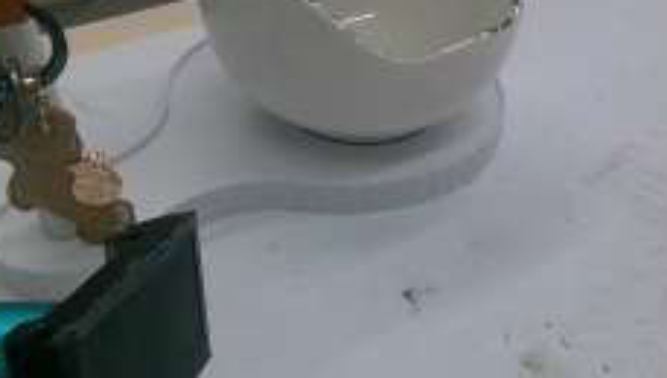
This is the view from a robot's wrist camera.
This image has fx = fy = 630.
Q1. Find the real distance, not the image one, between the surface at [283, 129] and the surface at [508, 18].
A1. My estimate is 10.8 cm.

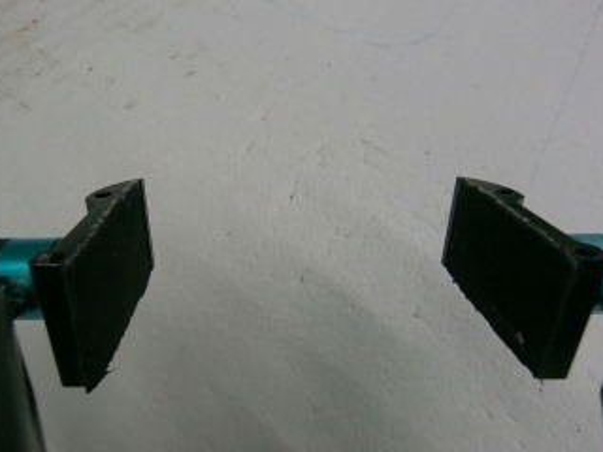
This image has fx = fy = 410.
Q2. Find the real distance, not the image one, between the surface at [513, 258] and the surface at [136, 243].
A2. My estimate is 8.1 cm.

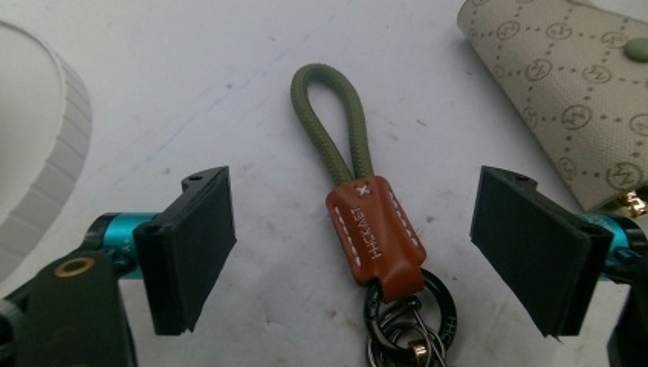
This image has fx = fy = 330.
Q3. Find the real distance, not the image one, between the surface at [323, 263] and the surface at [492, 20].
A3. My estimate is 12.6 cm.

